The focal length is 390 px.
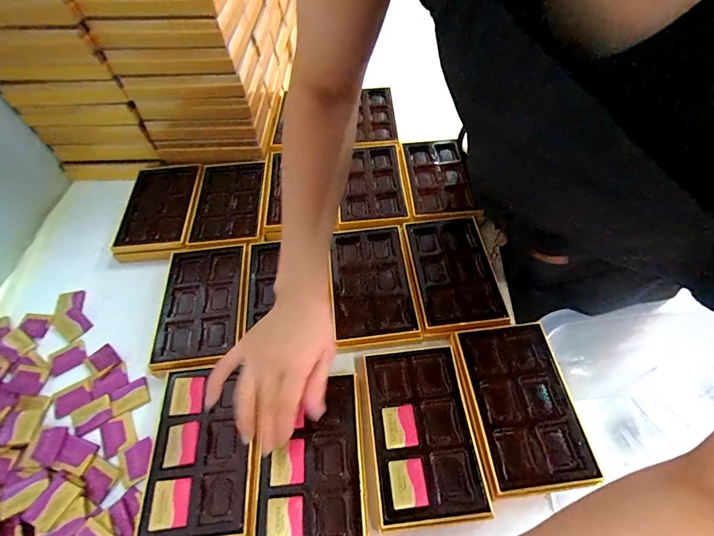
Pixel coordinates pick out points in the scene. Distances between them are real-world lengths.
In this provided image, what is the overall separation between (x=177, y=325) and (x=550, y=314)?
0.47 m

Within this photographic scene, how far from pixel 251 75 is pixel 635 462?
100.9 centimetres

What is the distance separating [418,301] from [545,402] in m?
0.17

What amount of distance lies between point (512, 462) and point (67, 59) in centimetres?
81.4

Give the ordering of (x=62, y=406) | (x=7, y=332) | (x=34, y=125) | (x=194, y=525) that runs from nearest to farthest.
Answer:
(x=194, y=525) < (x=62, y=406) < (x=7, y=332) < (x=34, y=125)

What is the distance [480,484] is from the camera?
14.26 inches

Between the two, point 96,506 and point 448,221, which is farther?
point 448,221

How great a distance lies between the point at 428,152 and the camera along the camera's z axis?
2.089ft

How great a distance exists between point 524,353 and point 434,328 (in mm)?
104

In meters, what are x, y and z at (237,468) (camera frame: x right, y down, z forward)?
(-0.117, 0.195, 0.384)

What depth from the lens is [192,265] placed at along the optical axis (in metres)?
0.53

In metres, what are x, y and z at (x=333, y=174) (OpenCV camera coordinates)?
(-0.024, -0.094, 0.394)

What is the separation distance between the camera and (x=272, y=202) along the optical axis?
590 mm

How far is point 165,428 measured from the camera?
40.7 centimetres

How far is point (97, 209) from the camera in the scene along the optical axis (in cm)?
68.0

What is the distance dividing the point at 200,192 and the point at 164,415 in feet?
1.11

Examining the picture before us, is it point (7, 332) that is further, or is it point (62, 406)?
point (7, 332)

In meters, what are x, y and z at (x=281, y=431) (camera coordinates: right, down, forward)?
(-0.069, 0.150, 0.358)

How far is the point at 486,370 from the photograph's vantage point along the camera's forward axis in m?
0.43

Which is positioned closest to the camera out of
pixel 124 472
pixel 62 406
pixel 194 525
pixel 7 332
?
pixel 194 525

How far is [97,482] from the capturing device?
0.41m

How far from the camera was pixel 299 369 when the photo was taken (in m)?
0.35

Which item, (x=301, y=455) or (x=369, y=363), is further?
(x=369, y=363)
